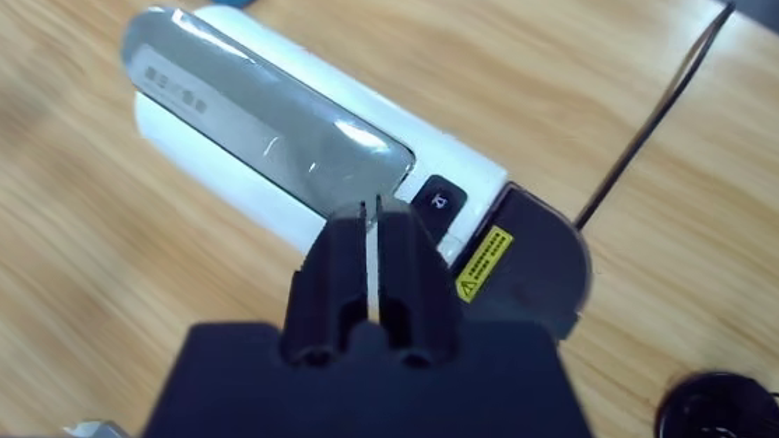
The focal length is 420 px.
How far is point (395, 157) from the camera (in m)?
0.20
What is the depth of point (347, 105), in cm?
20.9
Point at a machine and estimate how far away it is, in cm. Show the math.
Pixel: (273, 147)
Opposite edges: (123, 43), (577, 312)
Size in pixels = √((577 - 123)² + (312 - 43)²) = 528 px
Actual size ≈ 28.1 cm
Depth = focal length × actual size / size in pixels = 420 × 28.1 / 528 = 22.4 cm
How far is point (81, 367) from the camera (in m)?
0.44
